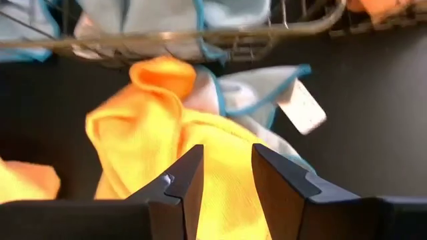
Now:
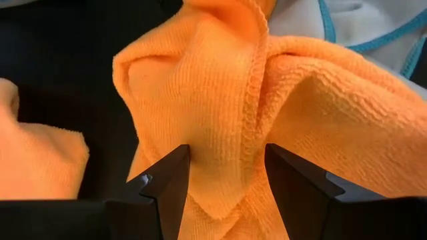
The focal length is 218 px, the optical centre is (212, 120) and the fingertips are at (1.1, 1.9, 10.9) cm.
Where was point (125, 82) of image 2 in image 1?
[96, 132]
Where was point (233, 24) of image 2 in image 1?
[165, 104]
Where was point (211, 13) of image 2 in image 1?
[152, 94]
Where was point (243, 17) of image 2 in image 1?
[170, 101]
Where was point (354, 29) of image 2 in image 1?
[237, 101]
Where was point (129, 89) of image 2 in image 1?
[99, 137]
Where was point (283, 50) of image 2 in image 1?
[191, 120]
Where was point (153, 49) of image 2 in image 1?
[117, 113]
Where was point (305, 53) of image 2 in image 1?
[203, 123]
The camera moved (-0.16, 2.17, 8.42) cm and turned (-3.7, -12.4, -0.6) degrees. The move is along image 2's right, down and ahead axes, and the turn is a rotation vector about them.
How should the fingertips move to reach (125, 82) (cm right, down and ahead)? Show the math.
In image 1: (96, 132)
Lens distortion: small
With the camera's turn undone = (96, 132) rotated by (3.7, 12.4, 0.6) degrees = (151, 117)
Disparity in y = 117 - 82 = 35 px
Pixels from centre = 117 - 120 = -3 px
Depth = (focal length * move down - pixels from centre * move ahead) / disparity = (218 * 2.17 - (-3) * 8.42) / 35 = (473.06 - (-25.26)) / 35 = 498.32 / 35 = 14.2 cm
Right of the camera = (x - centre x) * depth / focal length = (125 - 212) * 14.2 / 218 = -5.7 cm
Down from the camera = (y - centre y) * depth / focal length = (82 - 120) * 14.2 / 218 = -2.5 cm
From the fingertips = (right, down, depth) - fingertips = (-5.7, -2.5, 14.2) - (1.1, 1.9, 10.9) = (-6.8, -4.4, 3.3) cm
Would closing now pinch that exact spot? no
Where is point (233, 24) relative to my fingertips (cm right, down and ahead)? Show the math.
In image 1: (165, 104)
Lens distortion: small
With the camera's turn undone = (165, 104) rotated by (3.7, 12.4, 0.6) degrees = (213, 90)
Disparity in y = 90 - 24 = 66 px
Pixels from centre = 90 - 120 = -30 px
Depth = (focal length * move down - pixels from centre * move ahead) / disparity = (218 * 2.17 - (-30) * 8.42) / 66 = (473.06 - (-252.6)) / 66 = 725.66 / 66 = 11.0 cm
Right of the camera = (x - centre x) * depth / focal length = (233 - 212) * 11.0 / 218 = 1.1 cm
Down from the camera = (y - centre y) * depth / focal length = (24 - 120) * 11.0 / 218 = -4.8 cm
From the fingertips = (right, down, depth) - fingertips = (1.1, -4.8, 11.0) - (1.1, 1.9, 10.9) = (0.0, -6.7, 0.1) cm
Would closing now pinch that exact spot? no
